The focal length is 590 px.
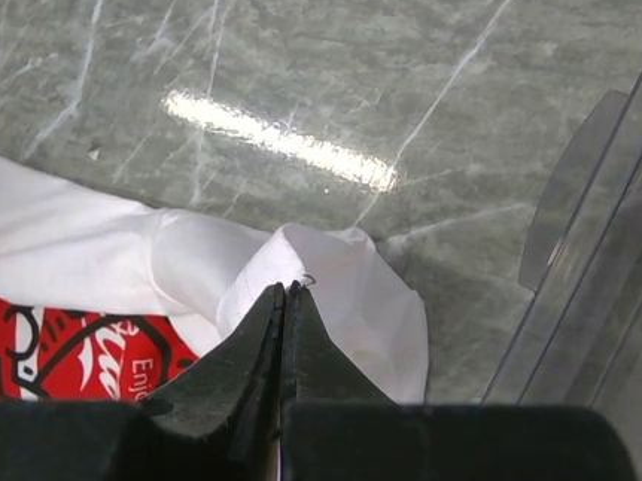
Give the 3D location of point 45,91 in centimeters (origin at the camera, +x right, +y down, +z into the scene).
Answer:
(-21.3, -11.5, 44.3)

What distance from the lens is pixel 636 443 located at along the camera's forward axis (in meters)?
0.321

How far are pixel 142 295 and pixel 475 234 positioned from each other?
219 mm

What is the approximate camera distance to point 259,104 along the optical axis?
0.388m

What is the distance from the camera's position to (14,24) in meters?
0.453

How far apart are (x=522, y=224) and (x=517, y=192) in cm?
1.8

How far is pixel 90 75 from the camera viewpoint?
430 mm

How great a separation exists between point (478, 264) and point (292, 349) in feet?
0.867

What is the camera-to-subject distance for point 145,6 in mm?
415

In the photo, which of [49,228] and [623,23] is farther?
[49,228]

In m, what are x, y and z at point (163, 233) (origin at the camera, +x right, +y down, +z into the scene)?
(-0.102, -0.005, 0.375)

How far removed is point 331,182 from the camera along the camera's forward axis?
37.3cm

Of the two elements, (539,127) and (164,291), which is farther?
(164,291)

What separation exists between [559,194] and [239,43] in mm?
226

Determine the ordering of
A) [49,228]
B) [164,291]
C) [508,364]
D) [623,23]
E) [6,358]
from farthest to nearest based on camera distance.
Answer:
[6,358]
[49,228]
[164,291]
[623,23]
[508,364]

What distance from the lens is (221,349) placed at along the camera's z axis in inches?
3.98

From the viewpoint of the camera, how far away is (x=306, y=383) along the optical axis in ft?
0.279

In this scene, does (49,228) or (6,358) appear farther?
(6,358)

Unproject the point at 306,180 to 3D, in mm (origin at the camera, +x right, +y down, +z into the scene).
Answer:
(-10, -38, 379)

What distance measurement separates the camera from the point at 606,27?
0.324 metres

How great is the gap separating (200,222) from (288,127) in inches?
3.32

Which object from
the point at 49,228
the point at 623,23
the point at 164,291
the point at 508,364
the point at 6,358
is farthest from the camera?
the point at 6,358

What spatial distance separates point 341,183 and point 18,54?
0.287 metres
